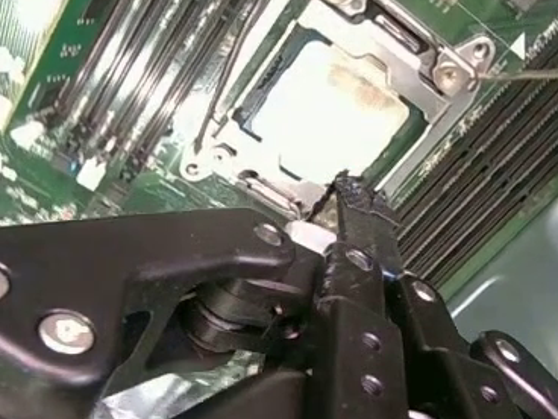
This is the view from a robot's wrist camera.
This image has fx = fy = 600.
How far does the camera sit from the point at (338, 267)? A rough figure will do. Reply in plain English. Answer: The depth at the point at (338, 267) is 12 cm.
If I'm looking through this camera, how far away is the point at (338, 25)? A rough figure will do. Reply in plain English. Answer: The distance from the camera to the point at (338, 25) comes out to 19 cm.
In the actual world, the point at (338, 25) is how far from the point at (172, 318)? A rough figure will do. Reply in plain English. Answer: In the real scene, the point at (338, 25) and the point at (172, 318) are separated by 12 cm, point to point.
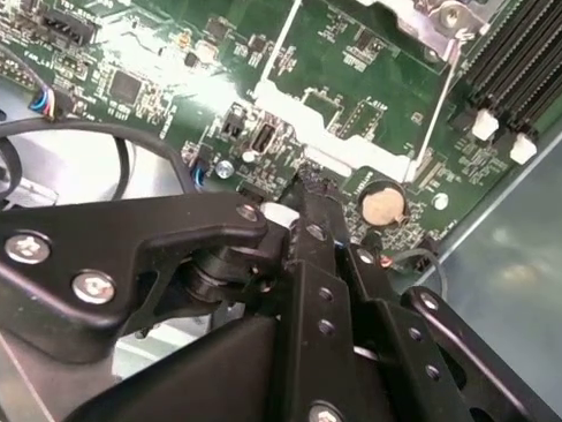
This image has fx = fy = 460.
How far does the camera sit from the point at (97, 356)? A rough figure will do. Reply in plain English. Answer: The depth at the point at (97, 356) is 7 cm.
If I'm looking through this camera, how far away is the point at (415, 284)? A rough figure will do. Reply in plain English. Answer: The distance from the camera to the point at (415, 284) comes out to 23 cm.
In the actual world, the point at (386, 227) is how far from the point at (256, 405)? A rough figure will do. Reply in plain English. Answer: In the real scene, the point at (386, 227) and the point at (256, 405) are separated by 17 cm, point to point.
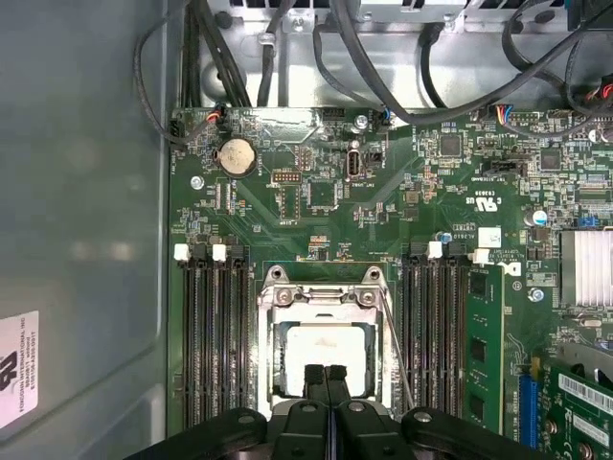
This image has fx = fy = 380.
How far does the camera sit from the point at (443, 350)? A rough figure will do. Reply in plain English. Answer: The depth at the point at (443, 350) is 21 cm.
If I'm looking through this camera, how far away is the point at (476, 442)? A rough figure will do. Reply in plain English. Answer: The distance from the camera to the point at (476, 442) comes out to 9 cm.
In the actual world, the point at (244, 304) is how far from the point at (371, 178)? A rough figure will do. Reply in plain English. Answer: In the real scene, the point at (244, 304) and the point at (371, 178) are separated by 10 cm, point to point.
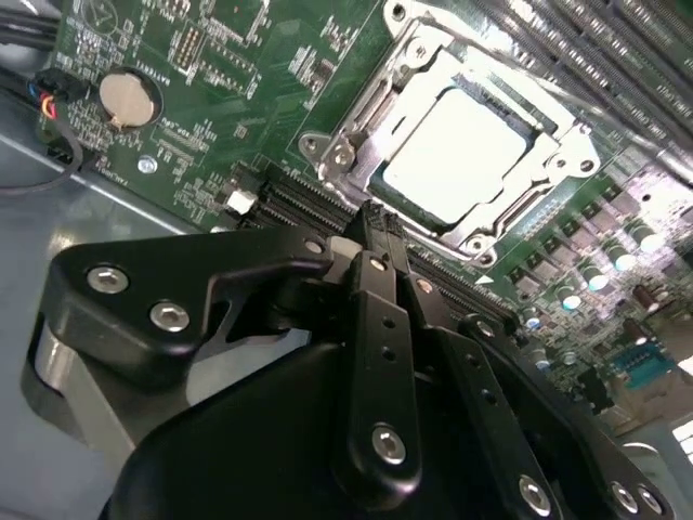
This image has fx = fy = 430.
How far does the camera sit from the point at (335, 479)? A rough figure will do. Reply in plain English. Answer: The depth at the point at (335, 479) is 6 cm.
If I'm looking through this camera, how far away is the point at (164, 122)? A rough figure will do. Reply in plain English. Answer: The distance from the camera to the point at (164, 122) comes out to 17 cm.
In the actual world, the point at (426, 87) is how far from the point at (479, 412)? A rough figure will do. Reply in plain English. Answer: In the real scene, the point at (426, 87) and the point at (479, 412) are separated by 11 cm, point to point.
